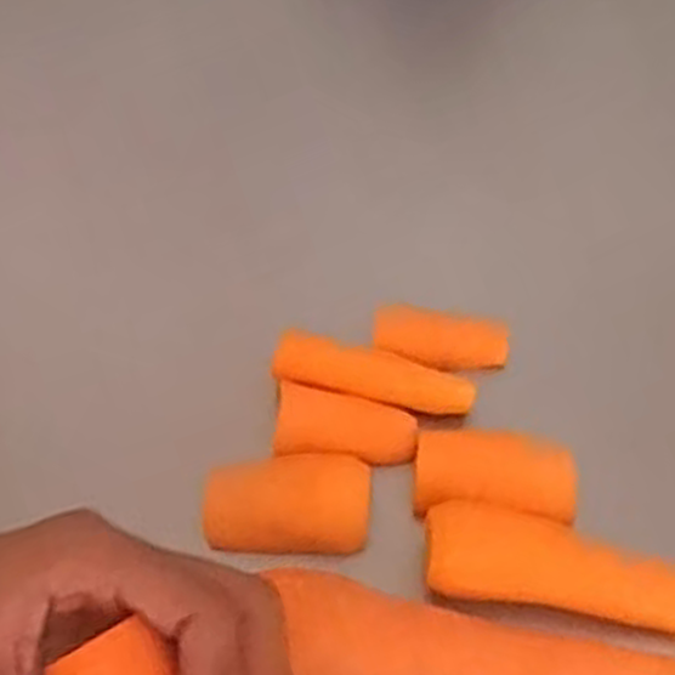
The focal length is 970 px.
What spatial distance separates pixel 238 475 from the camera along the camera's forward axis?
0.396 metres

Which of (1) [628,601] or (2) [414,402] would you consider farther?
(2) [414,402]

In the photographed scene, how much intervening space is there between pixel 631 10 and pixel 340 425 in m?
1.731

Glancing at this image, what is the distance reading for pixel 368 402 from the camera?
427 mm

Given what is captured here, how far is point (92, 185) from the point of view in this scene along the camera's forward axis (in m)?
1.145

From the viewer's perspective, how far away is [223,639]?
0.851 feet

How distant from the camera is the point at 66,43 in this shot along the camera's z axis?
1.003m

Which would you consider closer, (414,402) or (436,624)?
(436,624)

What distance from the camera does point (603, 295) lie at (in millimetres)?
1004

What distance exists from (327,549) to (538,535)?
0.289ft

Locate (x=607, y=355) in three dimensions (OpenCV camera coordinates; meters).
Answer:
(0.284, 0.019, 1.015)

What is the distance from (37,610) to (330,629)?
0.370ft

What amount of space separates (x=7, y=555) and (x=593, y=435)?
84.8 centimetres

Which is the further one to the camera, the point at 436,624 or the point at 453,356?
the point at 453,356

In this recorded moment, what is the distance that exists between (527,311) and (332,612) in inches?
28.84

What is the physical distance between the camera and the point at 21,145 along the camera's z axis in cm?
109.4

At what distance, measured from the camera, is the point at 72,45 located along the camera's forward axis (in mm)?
994

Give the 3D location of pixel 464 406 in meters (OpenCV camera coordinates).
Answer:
(0.056, 0.030, 0.423)

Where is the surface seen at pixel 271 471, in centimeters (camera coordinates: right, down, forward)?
(-2.7, 5.5, 39.7)

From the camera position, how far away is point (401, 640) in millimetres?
344
